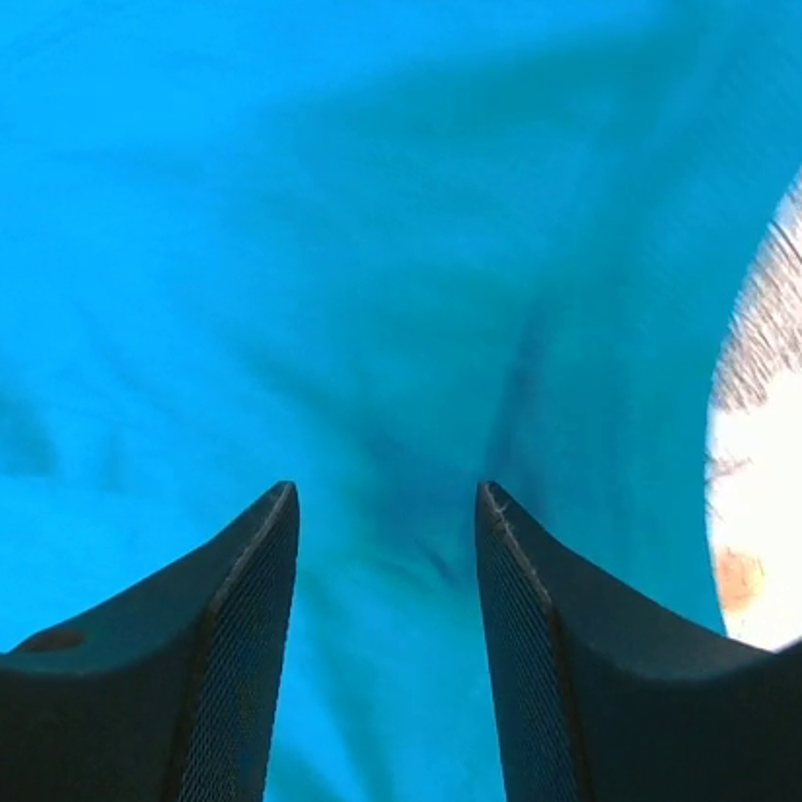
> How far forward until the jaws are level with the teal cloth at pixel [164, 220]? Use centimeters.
I'd say 7.3 centimeters.
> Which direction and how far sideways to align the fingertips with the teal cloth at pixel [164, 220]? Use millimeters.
Close to 55 millimeters to the left.
